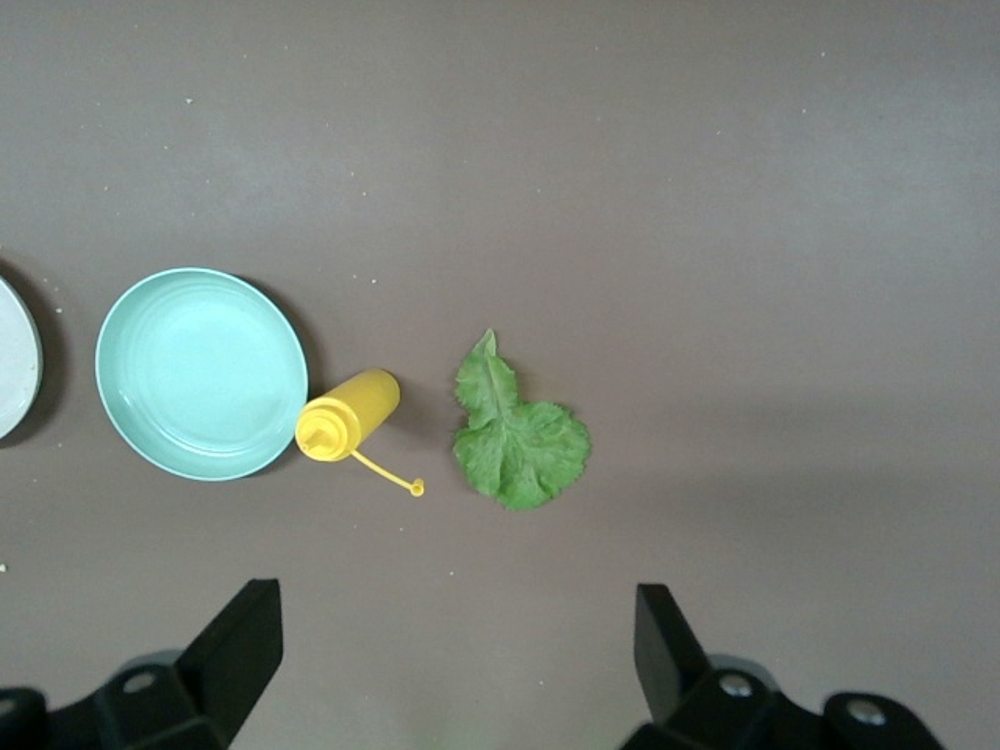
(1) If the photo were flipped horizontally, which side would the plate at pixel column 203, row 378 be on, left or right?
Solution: right
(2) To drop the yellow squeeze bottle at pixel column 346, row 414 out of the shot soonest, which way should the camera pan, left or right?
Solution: right
